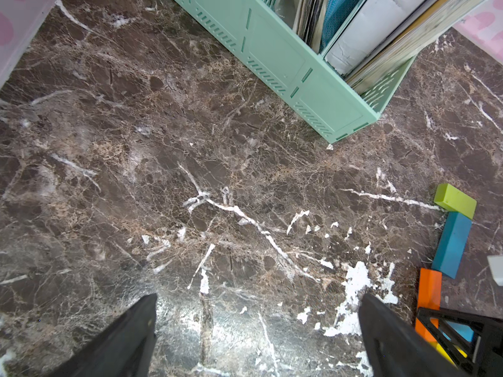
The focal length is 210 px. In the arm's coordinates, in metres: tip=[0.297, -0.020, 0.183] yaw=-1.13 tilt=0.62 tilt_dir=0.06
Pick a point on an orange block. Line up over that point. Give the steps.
Orange block: at (429, 281)
Going straight down, the gripper lands at: (222, 247)
Gap right in the picture ≈ 0.292 m
Gap up in the picture ≈ -0.054 m
Picture right, in the arm's axes = (cos(yaw), sin(yaw)) = (cos(-1.13), sin(-1.13)) = (0.427, -0.904)
Picture up, in the arm's axes = (-sin(yaw), cos(yaw)) = (0.904, 0.427)
Move = gap right × picture right + gap up × picture up = 0.292 × (0.427, -0.904) + (-0.054) × (0.904, 0.427) = (0.076, -0.287) m
Goal = tip + move = (0.297, -0.020) + (0.076, -0.287) = (0.373, -0.307) m
Distance to move = √(0.076² + (-0.287)²) = 0.297 m
Lined up before moving (within 0.02 m)? 0.297 ≥ 0.02, so no
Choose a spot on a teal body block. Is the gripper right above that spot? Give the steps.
Teal body block: at (452, 242)
Going straight down, the gripper lands at: (222, 247)
Gap right in the picture ≈ 0.336 m
Gap up in the picture ≈ -0.004 m
Picture right, in the arm's axes = (cos(yaw), sin(yaw)) = (cos(-1.13), sin(-1.13)) = (0.427, -0.904)
Picture up, in the arm's axes = (-sin(yaw), cos(yaw)) = (0.904, 0.427)
Move = gap right × picture right + gap up × picture up = 0.336 × (0.427, -0.904) + (-0.004) × (0.904, 0.427) = (0.140, -0.305) m
Goal = tip + move = (0.297, -0.020) + (0.140, -0.305) = (0.437, -0.325) m
Distance to move = √(0.140² + (-0.305)²) = 0.336 m
Lined up (within 0.02 m)? 0.336 ≥ 0.02, so no
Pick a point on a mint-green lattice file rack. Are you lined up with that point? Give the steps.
Mint-green lattice file rack: at (243, 24)
Going straight down, the gripper lands at: (222, 247)
Gap right in the picture ≈ 0.014 m
Gap up in the picture ≈ 0.228 m
Picture right, in the arm's axes = (cos(yaw), sin(yaw)) = (cos(-1.13), sin(-1.13)) = (0.427, -0.904)
Picture up, in the arm's axes = (-sin(yaw), cos(yaw)) = (0.904, 0.427)
Move = gap right × picture right + gap up × picture up = 0.014 × (0.427, -0.904) + 0.228 × (0.904, 0.427) = (0.212, 0.085) m
Goal = tip + move = (0.297, -0.020) + (0.212, 0.085) = (0.509, 0.065) m
Distance to move = √(0.212² + 0.085²) = 0.228 m
Lined up (within 0.02 m)? 0.228 ≥ 0.02, so no
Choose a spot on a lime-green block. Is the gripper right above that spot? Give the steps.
Lime-green block: at (452, 199)
Going straight down, the gripper lands at: (222, 247)
Gap right in the picture ≈ 0.340 m
Gap up in the picture ≈ 0.057 m
Picture right, in the arm's axes = (cos(yaw), sin(yaw)) = (cos(-1.13), sin(-1.13)) = (0.427, -0.904)
Picture up, in the arm's axes = (-sin(yaw), cos(yaw)) = (0.904, 0.427)
Move = gap right × picture right + gap up × picture up = 0.340 × (0.427, -0.904) + 0.057 × (0.904, 0.427) = (0.197, -0.283) m
Goal = tip + move = (0.297, -0.020) + (0.197, -0.283) = (0.494, -0.303) m
Distance to move = √(0.197² + (-0.283)²) = 0.345 m
Lined up (within 0.02 m)? 0.345 ≥ 0.02, so no
